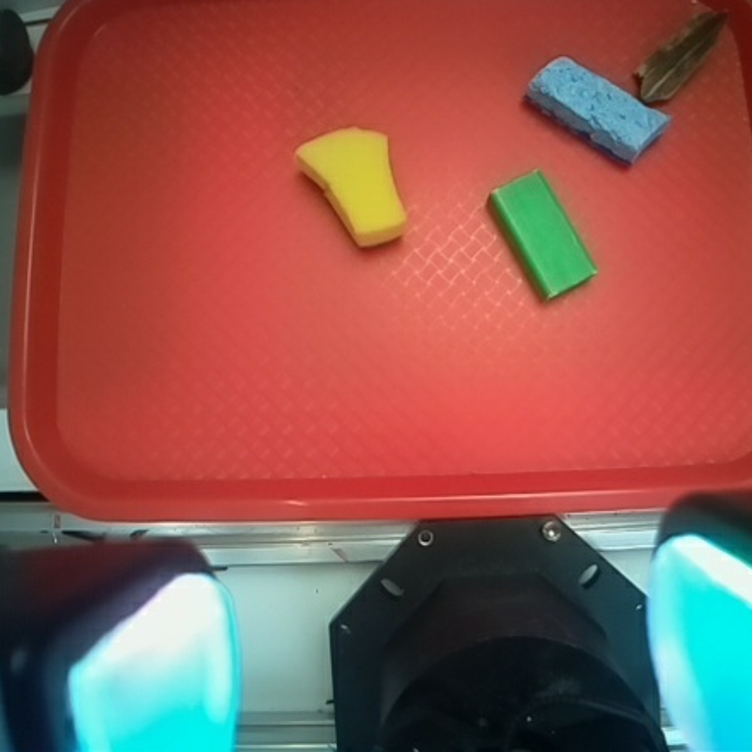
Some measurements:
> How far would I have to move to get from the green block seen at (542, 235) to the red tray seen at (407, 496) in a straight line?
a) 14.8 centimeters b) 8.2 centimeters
a
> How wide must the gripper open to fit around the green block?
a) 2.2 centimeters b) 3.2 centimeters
b
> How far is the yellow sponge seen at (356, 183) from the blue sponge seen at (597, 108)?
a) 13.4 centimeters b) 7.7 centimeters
a
